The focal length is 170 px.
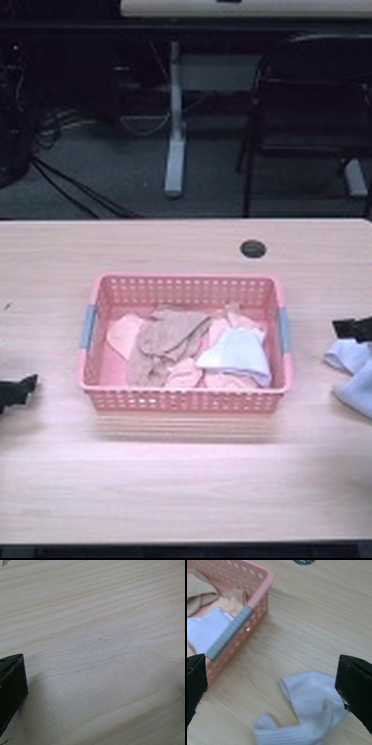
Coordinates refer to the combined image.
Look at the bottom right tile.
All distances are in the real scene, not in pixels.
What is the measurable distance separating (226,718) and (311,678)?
13.3 centimetres

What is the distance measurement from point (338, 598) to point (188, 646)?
10.61 inches

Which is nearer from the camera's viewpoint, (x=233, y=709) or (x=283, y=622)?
(x=233, y=709)

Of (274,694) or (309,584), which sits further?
(309,584)

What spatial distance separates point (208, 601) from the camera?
292mm

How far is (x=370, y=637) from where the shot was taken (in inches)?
11.11

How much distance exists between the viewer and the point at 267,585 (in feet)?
0.70

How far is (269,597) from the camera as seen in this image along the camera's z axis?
1.018 ft

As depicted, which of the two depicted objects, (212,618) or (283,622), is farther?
(283,622)

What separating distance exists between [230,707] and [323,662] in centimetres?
15.3

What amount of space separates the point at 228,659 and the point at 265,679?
65 millimetres

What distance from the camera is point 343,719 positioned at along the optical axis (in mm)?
235

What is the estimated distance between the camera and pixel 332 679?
0.25 meters

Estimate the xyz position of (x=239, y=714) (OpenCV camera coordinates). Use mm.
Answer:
(-57, 89, 233)

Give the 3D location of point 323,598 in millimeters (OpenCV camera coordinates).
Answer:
(76, -95, 310)

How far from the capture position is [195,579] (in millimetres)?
296

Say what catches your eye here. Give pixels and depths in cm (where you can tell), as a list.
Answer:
- sock (309, 709): 23.4 cm
- basket (260, 583)

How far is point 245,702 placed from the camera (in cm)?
23.9
